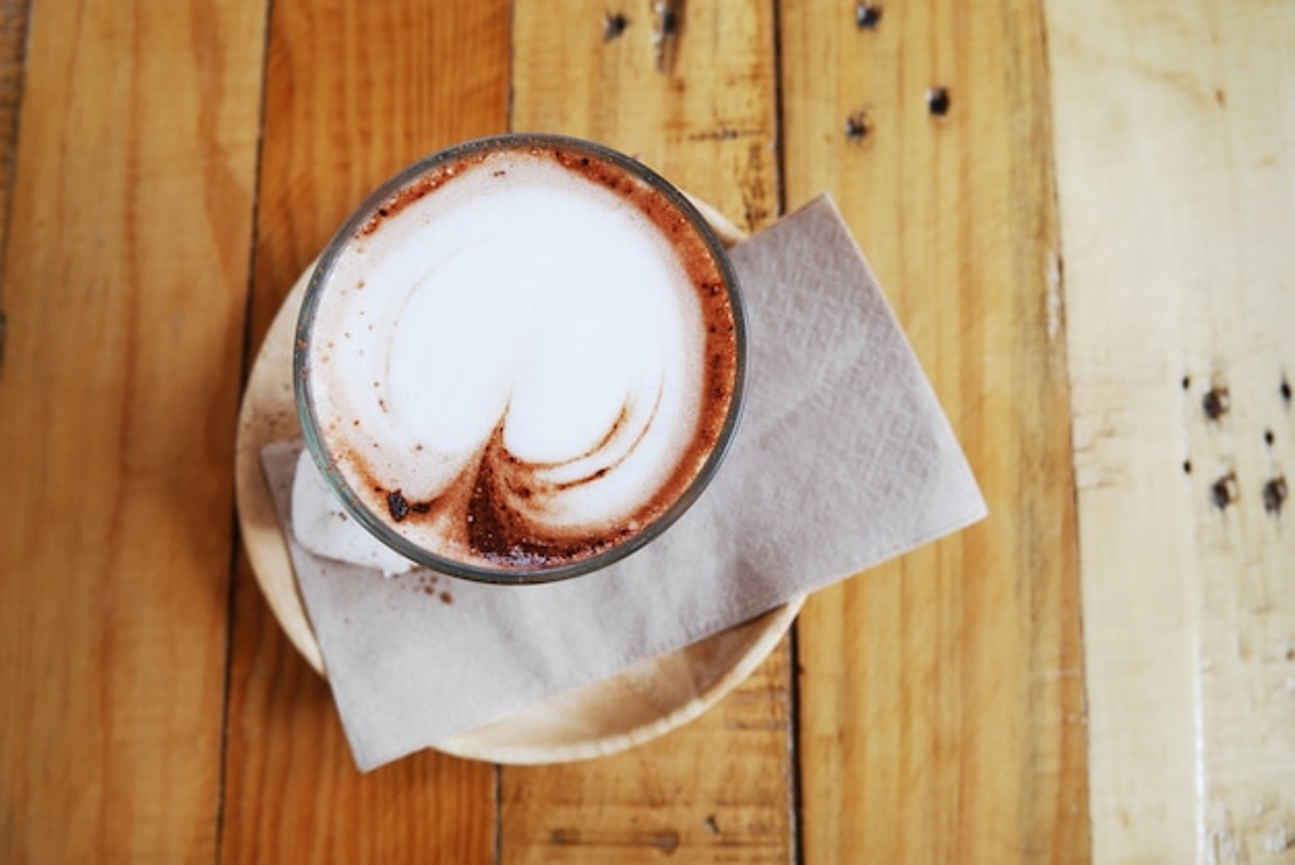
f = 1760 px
### How far does the folded napkin near 716,563 lie from the point of view of this shot?
From the viewpoint of this photo, the folded napkin near 716,563 is 39.1 centimetres away.

### Depth of the clear glass mug from the viewer?
The z-distance from the camera to the clear glass mug is 35.3 centimetres.

### Would the point at 1138,630 be farther from the viewpoint than the glass cup?
Yes.

### Distance of the wooden serving plate from the lens?
The wooden serving plate appears at a camera distance of 39.9 centimetres.

### Which of the point at 418,85 and the cup rim is the camera farther from?
Between the point at 418,85 and the cup rim, the one lying at greater depth is the point at 418,85.

### Say how far the folded napkin near 716,563 is from the wooden serving plate near 536,725.
The wooden serving plate near 536,725 lies at a distance from the folded napkin near 716,563 of about 5.5 centimetres.

